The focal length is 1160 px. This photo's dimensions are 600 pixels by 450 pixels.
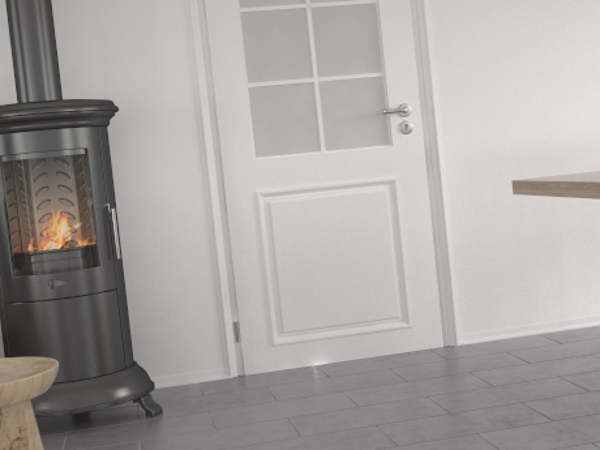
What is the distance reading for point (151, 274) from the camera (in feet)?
16.0

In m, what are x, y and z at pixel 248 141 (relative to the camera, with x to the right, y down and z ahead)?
(-0.21, -0.35, 4.92)

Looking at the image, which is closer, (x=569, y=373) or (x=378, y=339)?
(x=569, y=373)

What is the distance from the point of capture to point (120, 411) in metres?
4.51

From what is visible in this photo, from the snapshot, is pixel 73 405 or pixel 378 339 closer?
pixel 73 405

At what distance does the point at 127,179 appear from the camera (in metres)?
4.85

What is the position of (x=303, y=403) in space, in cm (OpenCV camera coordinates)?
(1, 65, 426)

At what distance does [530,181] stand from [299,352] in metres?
1.63

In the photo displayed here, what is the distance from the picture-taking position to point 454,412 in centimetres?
383

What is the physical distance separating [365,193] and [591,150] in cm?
106

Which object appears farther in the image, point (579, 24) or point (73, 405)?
point (579, 24)

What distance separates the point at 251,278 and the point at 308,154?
580mm

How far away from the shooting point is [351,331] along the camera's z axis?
5013 millimetres

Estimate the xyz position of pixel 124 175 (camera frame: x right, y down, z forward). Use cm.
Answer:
(-71, -20, 485)

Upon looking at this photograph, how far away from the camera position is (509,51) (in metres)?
5.06

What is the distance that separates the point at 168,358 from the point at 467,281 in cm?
133

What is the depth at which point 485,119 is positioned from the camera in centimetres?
506

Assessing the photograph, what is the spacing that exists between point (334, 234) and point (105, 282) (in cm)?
110

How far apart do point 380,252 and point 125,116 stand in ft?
3.98

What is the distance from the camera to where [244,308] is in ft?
16.2

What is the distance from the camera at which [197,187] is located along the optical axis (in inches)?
192
